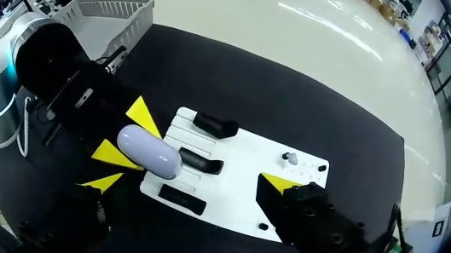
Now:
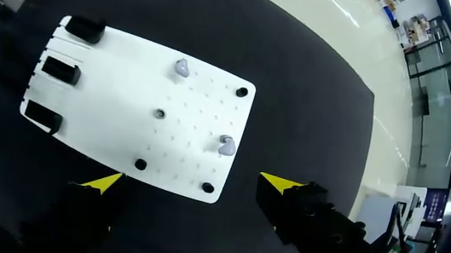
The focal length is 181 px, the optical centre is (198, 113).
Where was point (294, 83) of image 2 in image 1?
[350, 153]
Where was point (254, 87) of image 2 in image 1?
[328, 162]
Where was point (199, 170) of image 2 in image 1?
hidden
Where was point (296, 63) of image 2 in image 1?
[350, 137]
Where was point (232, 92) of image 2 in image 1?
[316, 169]
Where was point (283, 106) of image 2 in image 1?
[344, 172]
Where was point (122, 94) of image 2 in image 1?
[248, 179]
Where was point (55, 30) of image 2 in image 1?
[173, 119]
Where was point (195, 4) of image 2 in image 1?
[284, 102]
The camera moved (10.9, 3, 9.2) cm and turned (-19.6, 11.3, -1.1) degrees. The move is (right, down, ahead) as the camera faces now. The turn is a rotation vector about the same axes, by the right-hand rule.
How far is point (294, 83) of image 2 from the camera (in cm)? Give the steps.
Same point in image 1: (350, 153)
Lens distortion: too large to triangulate
Depth ≈ 25.0 cm
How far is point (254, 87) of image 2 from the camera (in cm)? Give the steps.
Same point in image 1: (328, 162)
Lens distortion: too large to triangulate
Depth ≈ 22.7 cm
